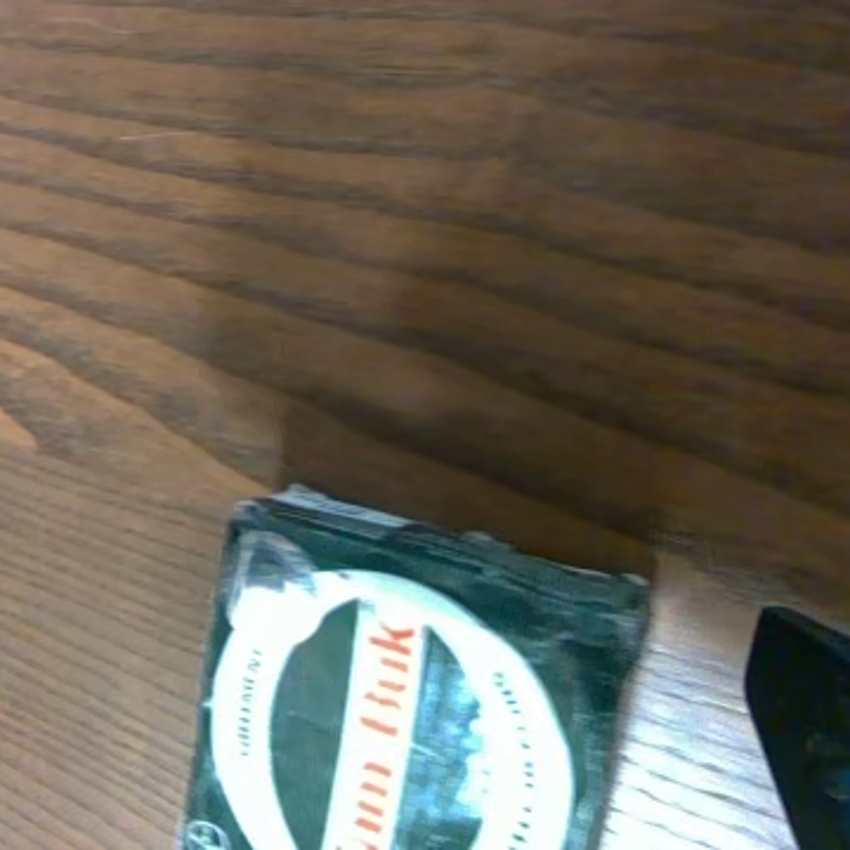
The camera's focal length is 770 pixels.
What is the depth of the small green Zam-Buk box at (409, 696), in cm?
11.3
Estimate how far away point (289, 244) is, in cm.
14.1
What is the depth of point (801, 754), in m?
0.084
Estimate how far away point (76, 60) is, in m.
0.161
